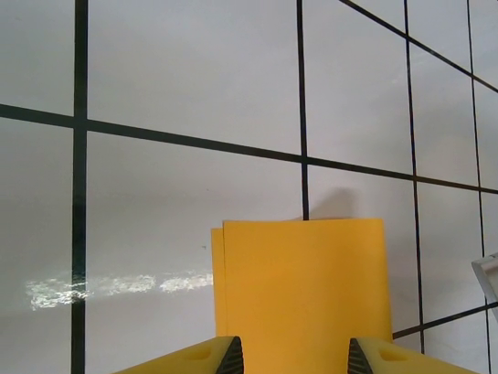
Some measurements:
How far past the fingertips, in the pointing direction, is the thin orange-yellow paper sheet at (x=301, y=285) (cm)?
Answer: 7.4 centimeters in the pointing direction.
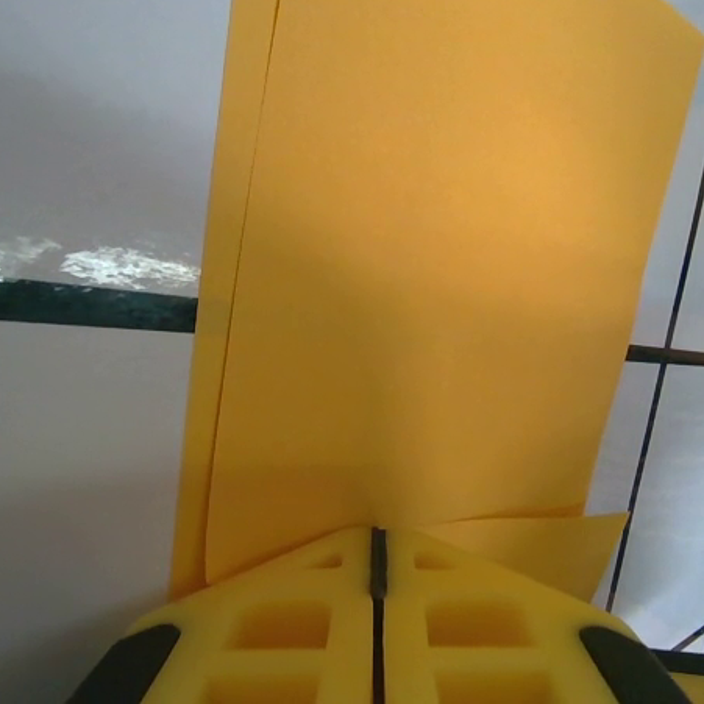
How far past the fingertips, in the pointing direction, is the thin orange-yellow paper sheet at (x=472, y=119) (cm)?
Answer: 2.8 centimeters in the pointing direction.
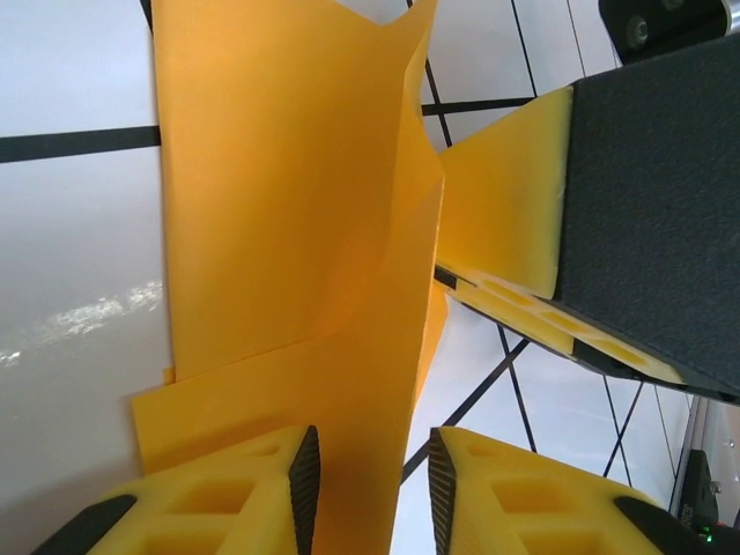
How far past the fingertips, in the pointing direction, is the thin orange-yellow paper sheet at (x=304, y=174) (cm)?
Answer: 4.7 centimeters in the pointing direction.
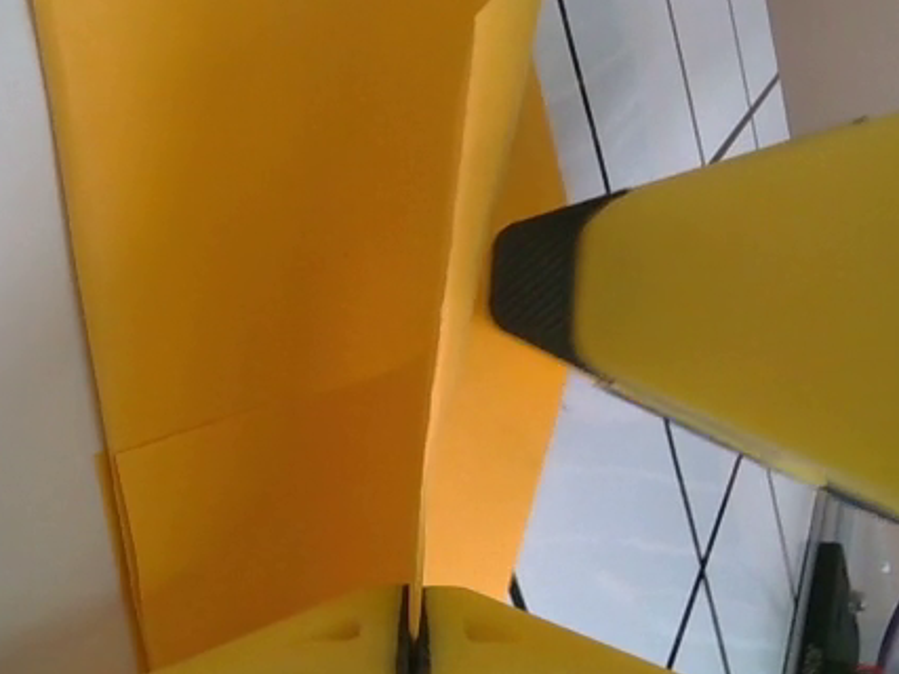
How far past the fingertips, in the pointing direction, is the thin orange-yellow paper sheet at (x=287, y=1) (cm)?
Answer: 4.3 centimeters in the pointing direction.
